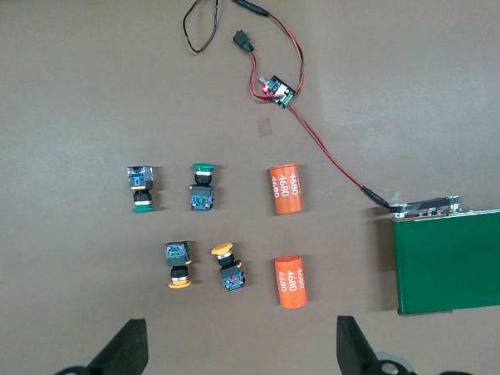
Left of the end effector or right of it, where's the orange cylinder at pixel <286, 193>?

right

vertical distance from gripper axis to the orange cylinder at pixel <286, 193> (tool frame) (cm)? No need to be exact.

up by 5

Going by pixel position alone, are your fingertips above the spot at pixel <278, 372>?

yes

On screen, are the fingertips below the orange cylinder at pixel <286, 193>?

yes

